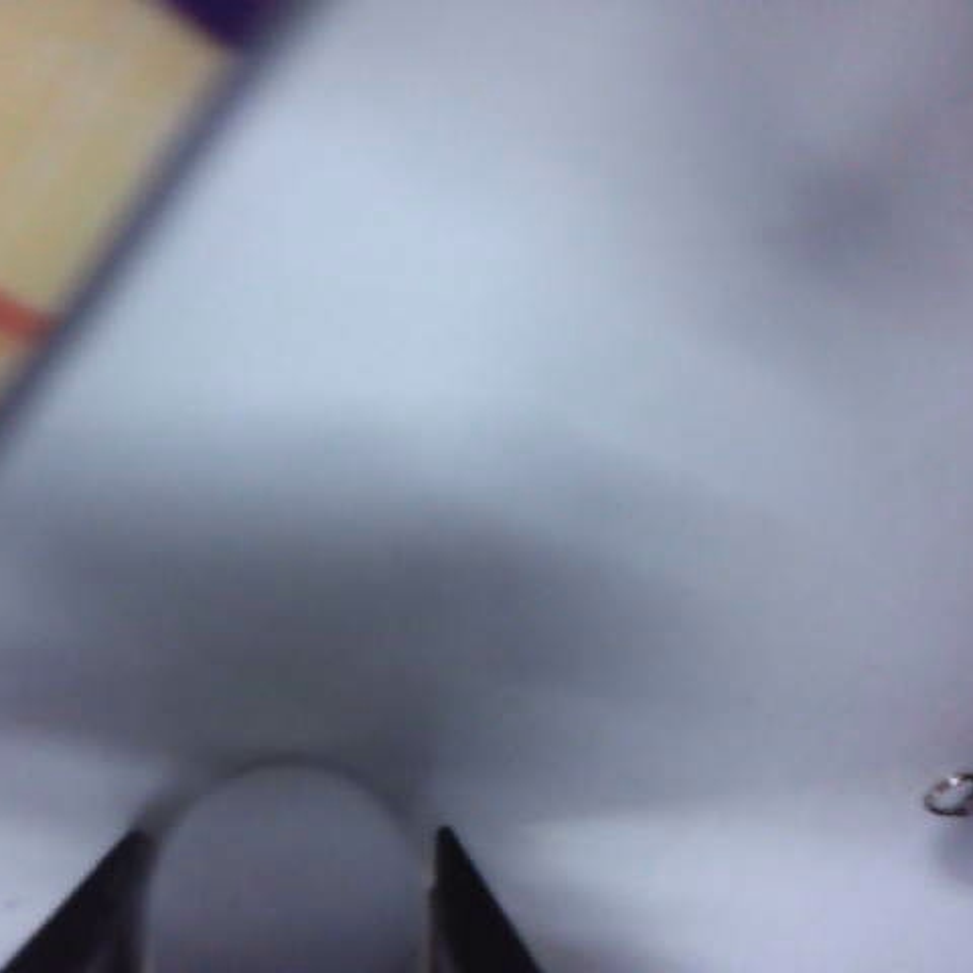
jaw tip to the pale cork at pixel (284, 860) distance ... 0.008 m
